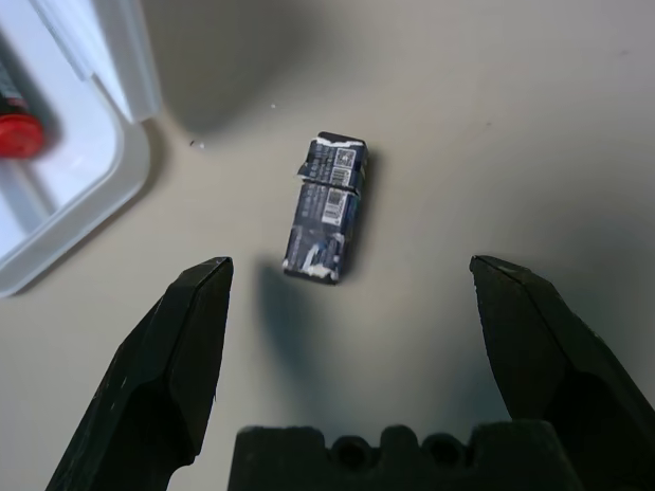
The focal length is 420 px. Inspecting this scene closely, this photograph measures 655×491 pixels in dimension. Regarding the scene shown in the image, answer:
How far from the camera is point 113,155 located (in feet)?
0.47

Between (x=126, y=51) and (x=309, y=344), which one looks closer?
(x=126, y=51)

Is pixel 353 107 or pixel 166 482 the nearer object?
pixel 166 482

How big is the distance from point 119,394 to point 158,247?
0.08 meters

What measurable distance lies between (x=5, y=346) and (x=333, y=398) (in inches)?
4.69

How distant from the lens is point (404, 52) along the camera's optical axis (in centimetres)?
13.3

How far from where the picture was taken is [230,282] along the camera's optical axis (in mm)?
122

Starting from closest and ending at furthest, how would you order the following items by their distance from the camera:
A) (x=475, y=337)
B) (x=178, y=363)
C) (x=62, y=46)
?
(x=178, y=363)
(x=475, y=337)
(x=62, y=46)

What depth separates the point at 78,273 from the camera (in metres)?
0.14

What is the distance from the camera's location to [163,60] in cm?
14.8

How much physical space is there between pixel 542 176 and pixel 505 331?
0.163ft

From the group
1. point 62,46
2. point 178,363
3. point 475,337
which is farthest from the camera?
point 62,46

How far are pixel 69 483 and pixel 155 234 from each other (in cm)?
9.3

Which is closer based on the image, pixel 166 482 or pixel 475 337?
pixel 166 482

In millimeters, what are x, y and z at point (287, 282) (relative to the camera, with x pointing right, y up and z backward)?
(-13, -12, -133)

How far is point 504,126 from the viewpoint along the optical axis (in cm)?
12.5

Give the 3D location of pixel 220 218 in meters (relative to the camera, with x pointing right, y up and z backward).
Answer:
(-0.035, 0.009, -0.138)

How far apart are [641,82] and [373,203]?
0.271 feet

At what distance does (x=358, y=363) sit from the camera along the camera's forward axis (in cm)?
12.6

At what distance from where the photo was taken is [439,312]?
0.12 m

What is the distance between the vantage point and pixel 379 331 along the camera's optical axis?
12.6 cm

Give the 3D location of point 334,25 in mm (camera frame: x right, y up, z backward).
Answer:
(2, 72, -138)

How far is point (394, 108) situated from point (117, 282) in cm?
10.9
